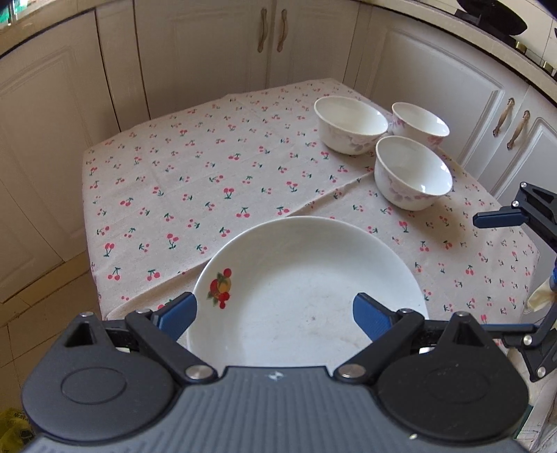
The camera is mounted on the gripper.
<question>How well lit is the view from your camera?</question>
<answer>The scene is brightly and fairly evenly lit, so the objects are easy to see.</answer>
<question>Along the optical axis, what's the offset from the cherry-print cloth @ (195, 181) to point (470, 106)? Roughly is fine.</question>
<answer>around 25 cm</answer>
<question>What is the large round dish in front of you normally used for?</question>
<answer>It is normally used for holding or serving food.</answer>
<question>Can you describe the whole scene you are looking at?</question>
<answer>I see a table covered with a pale cloth that has a small red print, set in front of white cabinet doors. A large white dish with a red fruit design sits near my dark gripper, and three small white cups or bowls stand further back. Part of another dark mechanical device shows at the right edge.</answer>
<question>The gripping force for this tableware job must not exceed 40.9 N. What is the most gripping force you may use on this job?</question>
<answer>40.9 N</answer>
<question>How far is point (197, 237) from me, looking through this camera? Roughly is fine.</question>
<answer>around 26 cm</answer>
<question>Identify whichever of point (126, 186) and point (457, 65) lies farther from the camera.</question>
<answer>point (457, 65)</answer>
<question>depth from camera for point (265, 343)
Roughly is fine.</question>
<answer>around 19 cm</answer>
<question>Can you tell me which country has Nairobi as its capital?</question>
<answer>Kenya</answer>
